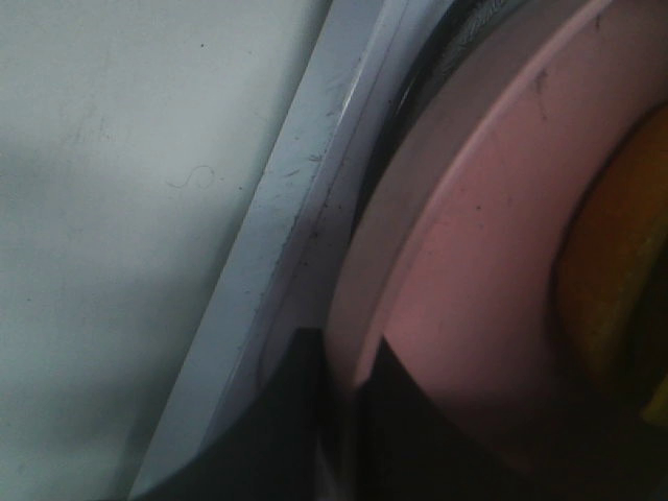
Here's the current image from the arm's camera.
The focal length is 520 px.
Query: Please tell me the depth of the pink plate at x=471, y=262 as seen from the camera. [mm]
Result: About 125 mm.
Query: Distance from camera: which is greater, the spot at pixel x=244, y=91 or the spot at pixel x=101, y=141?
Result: The spot at pixel x=244, y=91.
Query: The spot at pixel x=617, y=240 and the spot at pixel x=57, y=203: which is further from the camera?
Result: The spot at pixel x=57, y=203.
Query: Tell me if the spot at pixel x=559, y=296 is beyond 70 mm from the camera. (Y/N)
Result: Y.
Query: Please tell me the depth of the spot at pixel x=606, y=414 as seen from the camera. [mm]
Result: About 159 mm.
